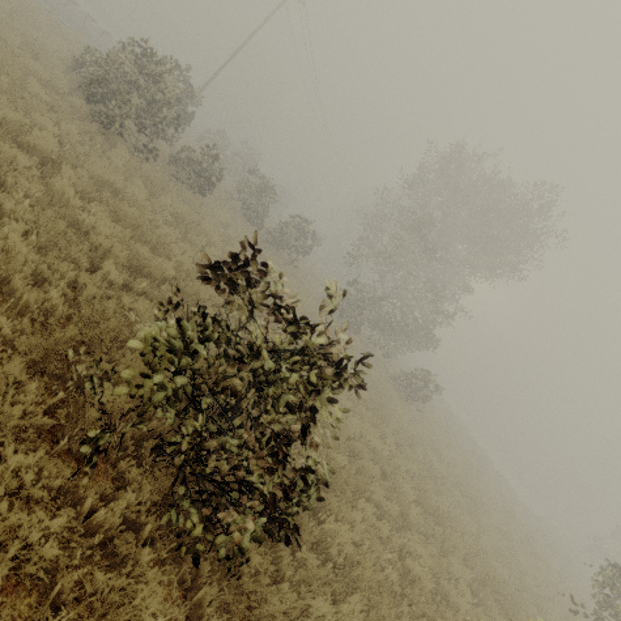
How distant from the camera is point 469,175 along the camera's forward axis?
26536mm

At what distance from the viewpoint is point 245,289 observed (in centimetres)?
393

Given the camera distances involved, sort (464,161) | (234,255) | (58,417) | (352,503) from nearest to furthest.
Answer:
(234,255)
(58,417)
(352,503)
(464,161)

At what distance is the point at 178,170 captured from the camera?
17973 mm

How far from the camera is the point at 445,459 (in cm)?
1934

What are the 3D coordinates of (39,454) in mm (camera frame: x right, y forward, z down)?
(-2292, 3321, 1218)

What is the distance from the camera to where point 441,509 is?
12.5 meters

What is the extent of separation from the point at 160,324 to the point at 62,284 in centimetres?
278

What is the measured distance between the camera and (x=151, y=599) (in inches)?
119

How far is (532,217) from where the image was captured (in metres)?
27.4

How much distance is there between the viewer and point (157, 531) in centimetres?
395

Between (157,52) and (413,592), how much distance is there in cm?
1562

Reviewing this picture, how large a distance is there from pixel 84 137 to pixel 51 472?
10.6 meters

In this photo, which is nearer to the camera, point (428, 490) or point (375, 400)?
point (428, 490)

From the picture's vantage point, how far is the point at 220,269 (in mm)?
3707

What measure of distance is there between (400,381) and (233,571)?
21795mm

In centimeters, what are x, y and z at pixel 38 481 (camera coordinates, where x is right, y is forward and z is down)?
(-237, 341, 149)

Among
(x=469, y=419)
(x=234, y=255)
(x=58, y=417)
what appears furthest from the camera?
(x=469, y=419)

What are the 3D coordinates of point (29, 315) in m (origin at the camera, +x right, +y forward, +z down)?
(-3.28, 4.60, 0.06)

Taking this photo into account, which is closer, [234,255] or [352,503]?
[234,255]

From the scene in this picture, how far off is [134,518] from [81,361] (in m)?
2.00
